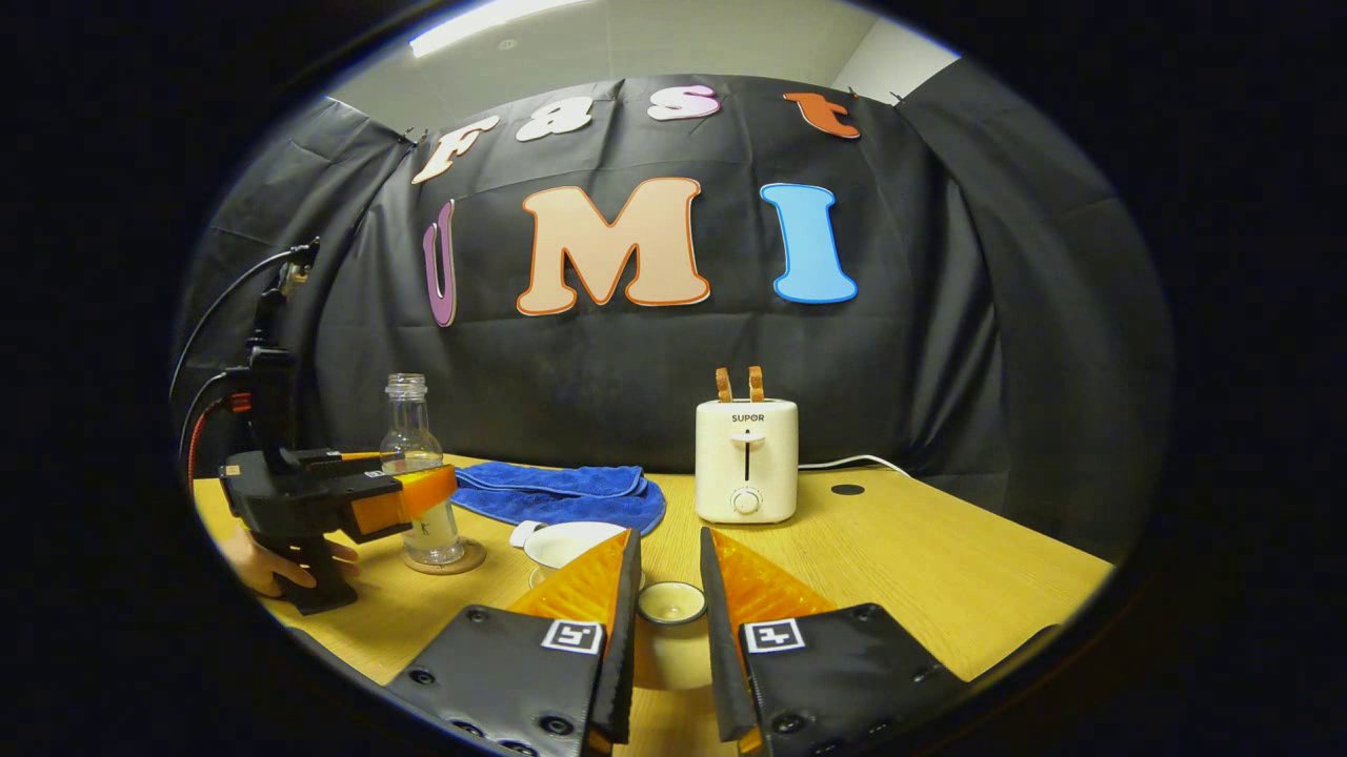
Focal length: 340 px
Determine the physical width of the white toaster. (in meters)
Roughly 0.127 meters.

Distance between the blue towel at (507, 492) and the white toaster at (745, 429) please
(in meters)
Best guess: 0.362 meters.

How far away from the viewer does the bottle sit? (in meters)
Somewhere near 0.224 meters.

What's the z-distance of the white toaster from the camera? (in meters)
Looks like 0.384 meters.

